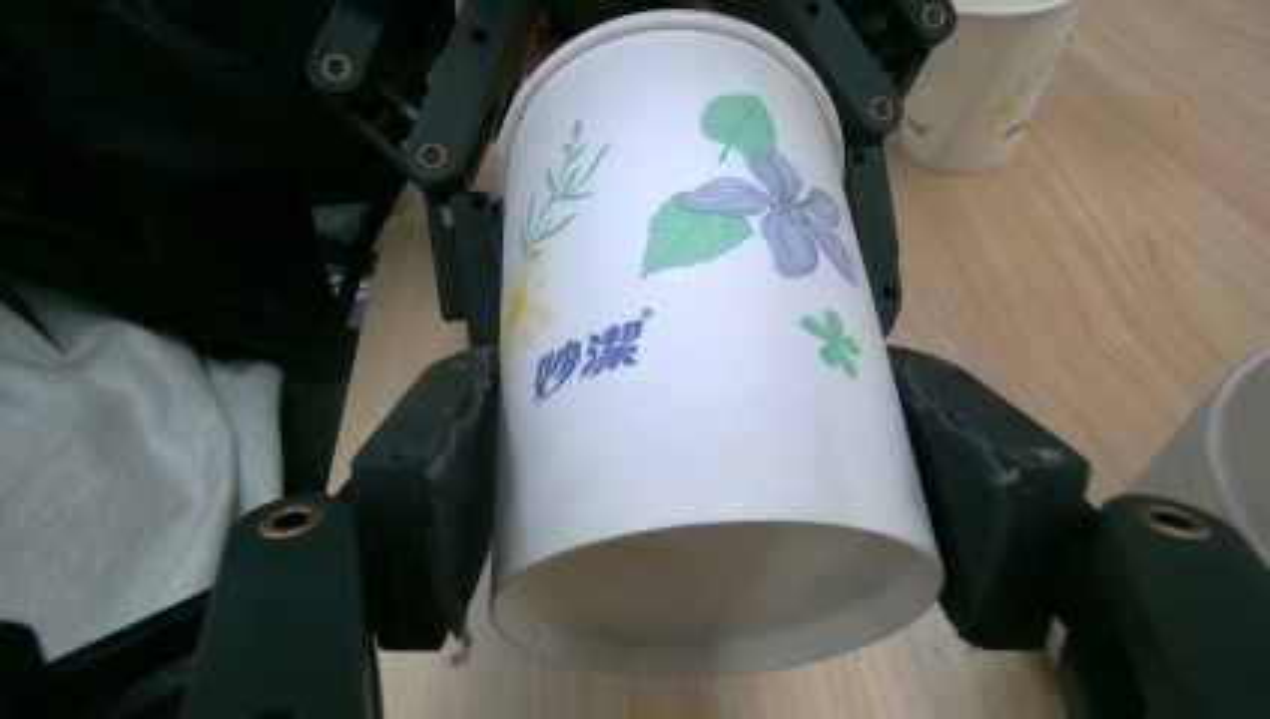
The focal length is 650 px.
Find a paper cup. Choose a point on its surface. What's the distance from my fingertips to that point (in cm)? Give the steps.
Where the fingertips would meet: at (685, 397), depth ≈ 11.2 cm
Paper cup: at (717, 546), depth ≈ 6.2 cm
Ahead = object depth - fingertip depth = 6.2 - 11.2 = -5.0 cm
Right of the fingertips ≈ -0.1 cm
Down from the fingertips ≈ 1.1 cm
Total distance = √(ahead² + right² + down²) = √((-5.0)² + (-0.1)² + 1.1²) = 5.1 cm
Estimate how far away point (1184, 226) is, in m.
0.267
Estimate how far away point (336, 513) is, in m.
0.064
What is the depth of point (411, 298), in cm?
32.7
